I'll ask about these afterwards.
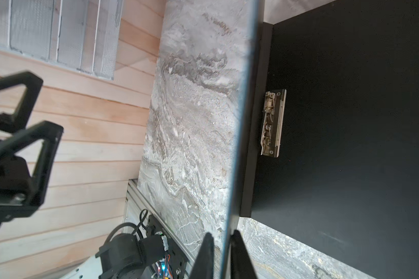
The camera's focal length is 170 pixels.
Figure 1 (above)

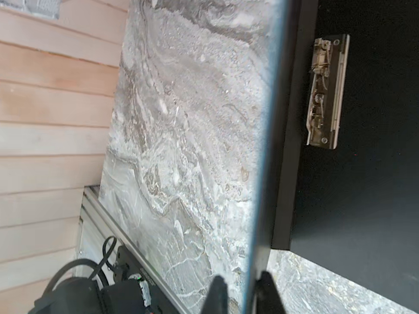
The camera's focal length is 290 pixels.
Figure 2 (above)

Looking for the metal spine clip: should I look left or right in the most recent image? right
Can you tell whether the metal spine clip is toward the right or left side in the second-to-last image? right
